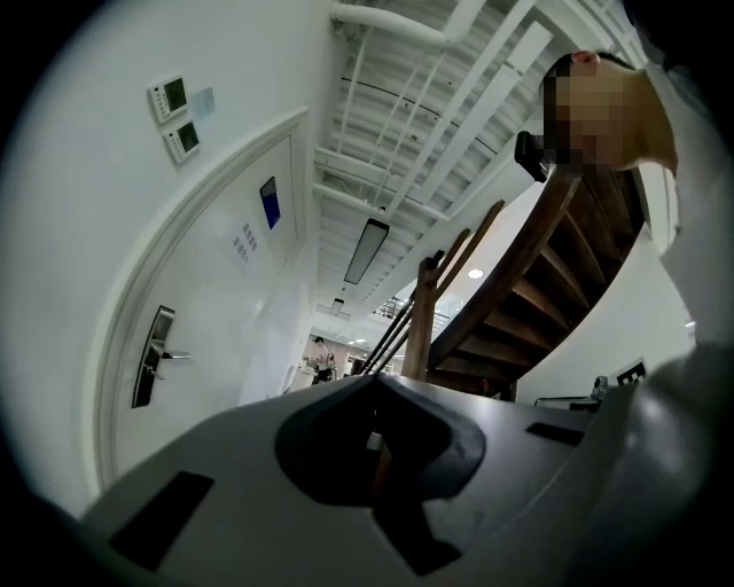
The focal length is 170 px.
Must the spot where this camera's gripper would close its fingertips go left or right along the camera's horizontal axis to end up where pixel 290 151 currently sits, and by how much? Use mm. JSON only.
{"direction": "left", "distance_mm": 411}

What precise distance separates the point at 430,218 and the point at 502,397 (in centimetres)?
221.6

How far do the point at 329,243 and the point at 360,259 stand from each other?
70.1cm

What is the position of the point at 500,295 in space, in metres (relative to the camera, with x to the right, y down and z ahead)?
(0.772, 0.024, 0.878)

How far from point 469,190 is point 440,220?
0.405 meters

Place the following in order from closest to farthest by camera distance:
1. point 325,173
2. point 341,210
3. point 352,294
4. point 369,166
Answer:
1. point 369,166
2. point 325,173
3. point 341,210
4. point 352,294

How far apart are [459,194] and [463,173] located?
0.188 m

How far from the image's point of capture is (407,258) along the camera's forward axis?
82.39 inches

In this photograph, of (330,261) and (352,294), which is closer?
(330,261)

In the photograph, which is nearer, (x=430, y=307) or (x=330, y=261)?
(x=430, y=307)

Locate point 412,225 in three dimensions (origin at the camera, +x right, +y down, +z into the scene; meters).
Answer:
(0.439, -0.679, 1.685)

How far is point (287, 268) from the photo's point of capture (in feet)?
4.596

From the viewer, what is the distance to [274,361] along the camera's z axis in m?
1.922

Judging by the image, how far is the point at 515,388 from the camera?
1.513 m

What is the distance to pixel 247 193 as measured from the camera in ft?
1.819

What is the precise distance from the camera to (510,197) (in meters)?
0.887

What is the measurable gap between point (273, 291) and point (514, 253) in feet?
5.524

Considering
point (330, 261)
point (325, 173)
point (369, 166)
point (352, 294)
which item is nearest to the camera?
point (369, 166)

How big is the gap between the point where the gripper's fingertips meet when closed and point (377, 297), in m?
3.069

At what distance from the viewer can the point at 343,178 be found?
1351 millimetres

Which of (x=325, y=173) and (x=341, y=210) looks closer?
(x=325, y=173)

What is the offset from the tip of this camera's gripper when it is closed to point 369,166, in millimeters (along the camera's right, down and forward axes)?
(-5, -873, 884)

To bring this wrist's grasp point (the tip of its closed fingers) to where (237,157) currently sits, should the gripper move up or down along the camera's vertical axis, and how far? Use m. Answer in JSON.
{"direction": "up", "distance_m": 0.486}

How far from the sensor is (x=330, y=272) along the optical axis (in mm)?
3036

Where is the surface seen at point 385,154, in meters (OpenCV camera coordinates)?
(0.123, -1.029, 1.095)

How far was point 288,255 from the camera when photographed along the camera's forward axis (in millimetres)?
1314

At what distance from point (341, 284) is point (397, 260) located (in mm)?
1503
